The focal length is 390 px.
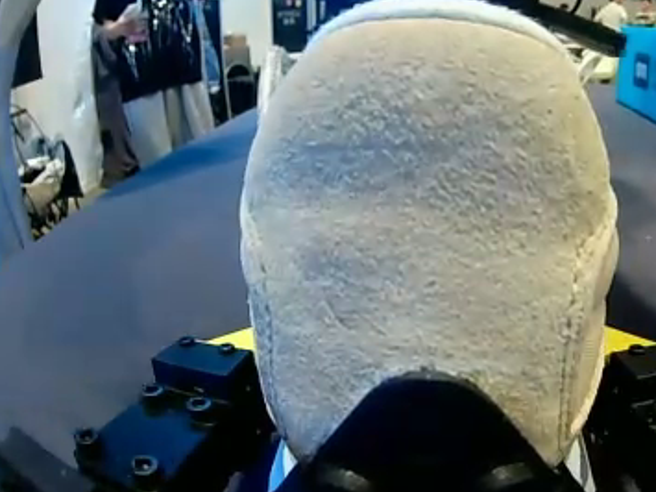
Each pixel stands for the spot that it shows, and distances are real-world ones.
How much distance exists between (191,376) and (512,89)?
3.46 inches

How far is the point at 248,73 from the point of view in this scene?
3.573 meters

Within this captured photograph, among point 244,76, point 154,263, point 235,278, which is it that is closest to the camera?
point 235,278

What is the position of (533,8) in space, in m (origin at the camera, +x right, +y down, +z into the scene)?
(0.060, -0.073, 0.091)

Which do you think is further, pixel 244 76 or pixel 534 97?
pixel 244 76

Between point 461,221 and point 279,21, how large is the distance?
15.898ft

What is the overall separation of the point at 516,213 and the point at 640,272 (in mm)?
167

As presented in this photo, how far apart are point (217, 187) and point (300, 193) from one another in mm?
292

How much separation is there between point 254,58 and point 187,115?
308.4 cm

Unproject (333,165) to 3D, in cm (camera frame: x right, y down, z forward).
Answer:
(0.1, -1.2, 6.0)

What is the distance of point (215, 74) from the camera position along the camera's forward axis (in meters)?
2.768

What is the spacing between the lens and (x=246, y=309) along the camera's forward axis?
0.189 meters

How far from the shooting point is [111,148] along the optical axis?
2621 millimetres

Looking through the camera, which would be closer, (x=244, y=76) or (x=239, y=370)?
(x=239, y=370)

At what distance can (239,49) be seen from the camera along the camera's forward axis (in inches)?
131.91

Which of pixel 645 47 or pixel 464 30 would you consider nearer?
pixel 464 30

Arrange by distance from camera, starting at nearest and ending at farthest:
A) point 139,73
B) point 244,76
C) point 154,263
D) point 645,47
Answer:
point 154,263 < point 645,47 < point 139,73 < point 244,76

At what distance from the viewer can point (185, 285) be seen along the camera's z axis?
21.2 centimetres

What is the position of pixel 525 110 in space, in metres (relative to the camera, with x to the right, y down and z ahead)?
(0.029, -0.020, 0.050)

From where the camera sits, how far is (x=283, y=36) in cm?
421.8

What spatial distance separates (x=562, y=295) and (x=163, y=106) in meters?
1.534

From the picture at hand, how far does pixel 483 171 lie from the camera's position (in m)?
0.053

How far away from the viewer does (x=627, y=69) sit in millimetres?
440
